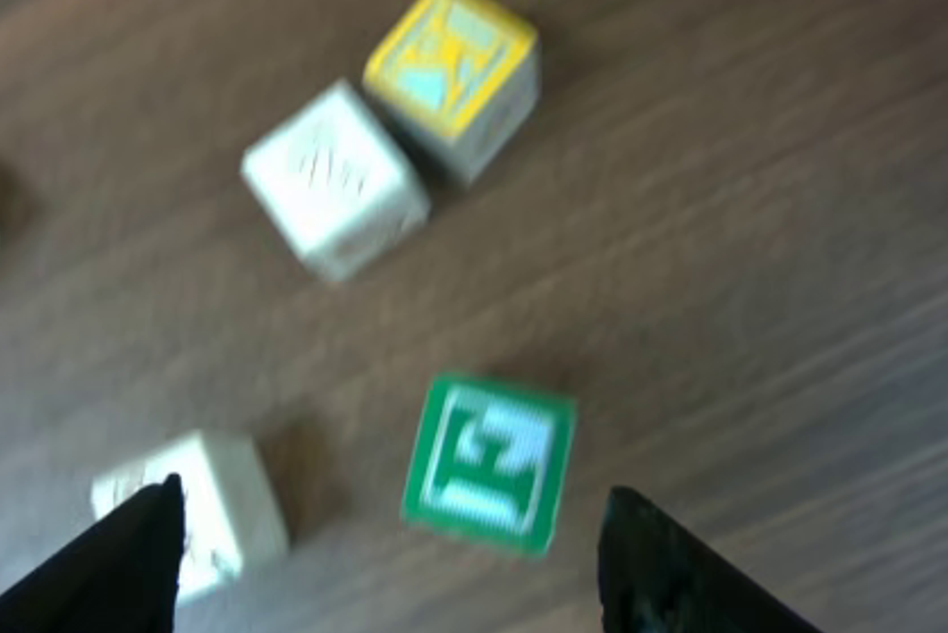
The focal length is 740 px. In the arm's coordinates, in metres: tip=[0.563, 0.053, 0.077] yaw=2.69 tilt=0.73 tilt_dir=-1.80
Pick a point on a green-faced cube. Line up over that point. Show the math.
Green-faced cube: pixel (495, 432)
Where the gripper would land: (443, 502)
Gap right in the picture ≈ 0.010 m
Gap up in the picture ≈ 0.014 m
Picture right, in the arm's axes = (cos(yaw), sin(yaw)) = (cos(2.69), sin(2.69)) = (-0.900, 0.436)
Picture up, in the arm's axes = (-sin(yaw), cos(yaw)) = (-0.436, -0.900)
Move = gap right * picture right + gap up * picture up = 0.010 * (-0.900, 0.436) + 0.014 * (-0.436, -0.900) = (-0.015, -0.008) m
Target = tip + move = (0.563, 0.053) + (-0.015, -0.008) = (0.548, 0.045) m
Distance to move = sqrt((-0.015)^2 + (-0.008)^2) = 0.017 m
Lined up before the move (within 0.02 m)? 0.017 < 0.02, so yes
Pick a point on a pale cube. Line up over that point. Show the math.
Pale cube: pixel (329, 173)
Where the gripper would land: (443, 502)
Gap right in the picture ≈ -0.027 m
Gap up in the picture ≈ 0.074 m
Picture right, in the arm's axes = (cos(yaw), sin(yaw)) = (cos(2.69), sin(2.69)) = (-0.900, 0.436)
Picture up, in the arm's axes = (-sin(yaw), cos(yaw)) = (-0.436, -0.900)
Move = gap right * picture right + gap up * picture up = -0.027 * (-0.900, 0.436) + 0.074 * (-0.436, -0.900) = (-0.008, -0.078) m
Target = tip + move = (0.563, 0.053) + (-0.008, -0.078) = (0.555, -0.025) m
Distance to move = sqrt((-0.008)^2 + (-0.078)^2) = 0.078 m
Lined up before the move (within 0.02 m)? 0.078 >= 0.02, so no
